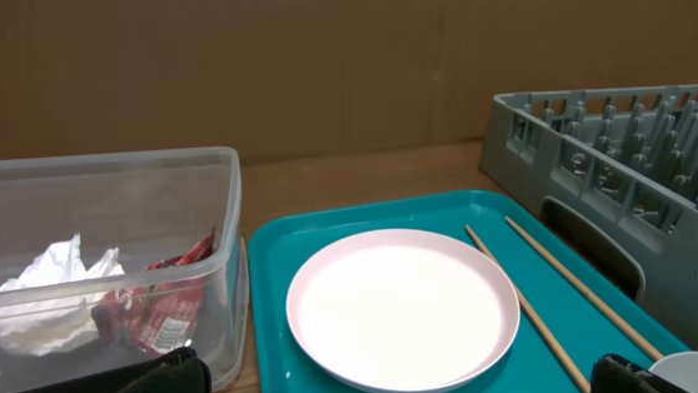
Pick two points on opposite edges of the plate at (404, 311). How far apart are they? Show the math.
Real size ~ 18.4 cm
Edge pixels: (287, 312), (519, 312)
Size in the image = 519 - 287 = 232 px
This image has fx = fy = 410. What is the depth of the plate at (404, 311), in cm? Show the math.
Distance = focal length * real size / size in the image = 410 * 18.4 / 232 = 32.5 cm
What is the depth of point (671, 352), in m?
0.310
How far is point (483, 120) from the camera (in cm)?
67.8
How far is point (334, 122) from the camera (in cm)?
59.8
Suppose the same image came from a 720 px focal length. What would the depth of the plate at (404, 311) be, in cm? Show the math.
Distance = focal length * real size / size in the image = 720 * 18.4 / 232 = 57.1 cm
